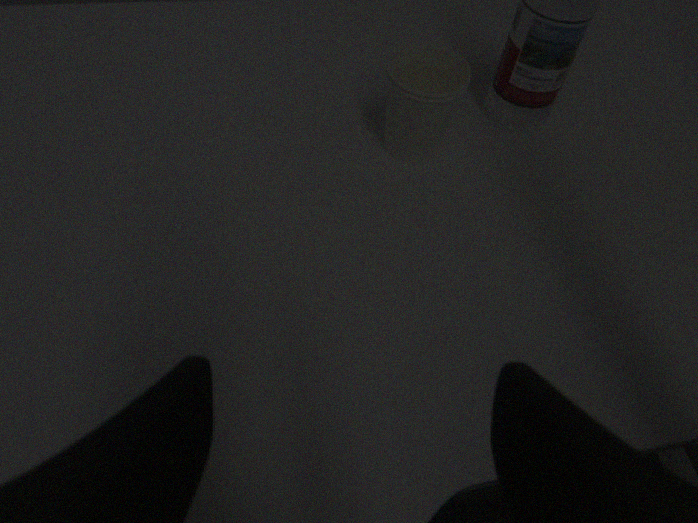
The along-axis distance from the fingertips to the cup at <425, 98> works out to 34 centimeters.
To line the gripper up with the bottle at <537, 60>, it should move 16 centimeters right and 5 centimeters up.
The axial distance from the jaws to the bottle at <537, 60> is 39 centimeters.
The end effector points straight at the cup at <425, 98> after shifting 6 centimeters right and 3 centimeters up.
